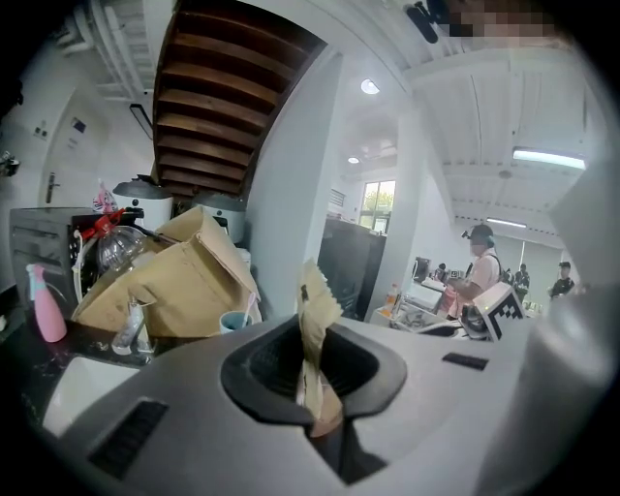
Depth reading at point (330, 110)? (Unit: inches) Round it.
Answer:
28 inches
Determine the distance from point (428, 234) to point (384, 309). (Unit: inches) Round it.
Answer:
179 inches
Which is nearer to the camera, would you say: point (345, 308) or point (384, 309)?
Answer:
point (384, 309)
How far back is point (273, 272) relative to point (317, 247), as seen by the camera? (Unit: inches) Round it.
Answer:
11 inches
